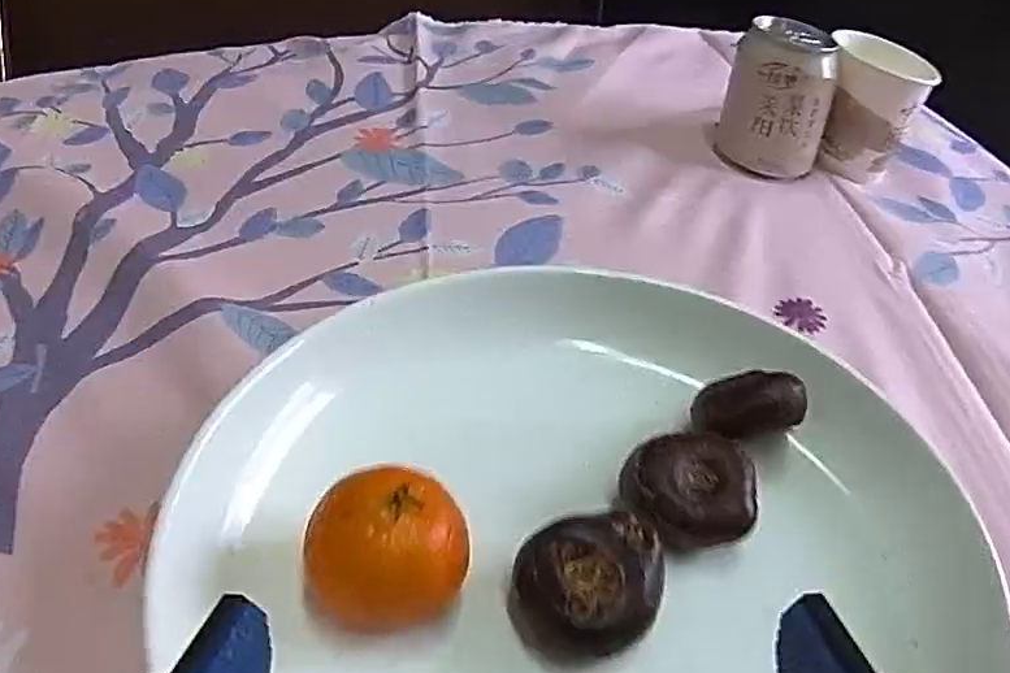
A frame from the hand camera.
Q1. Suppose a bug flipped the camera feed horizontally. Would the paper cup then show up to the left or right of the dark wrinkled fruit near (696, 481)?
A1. Left.

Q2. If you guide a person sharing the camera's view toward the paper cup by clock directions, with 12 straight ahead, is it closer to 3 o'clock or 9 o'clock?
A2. 3 o'clock.

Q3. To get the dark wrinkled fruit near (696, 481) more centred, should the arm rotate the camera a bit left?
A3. No.

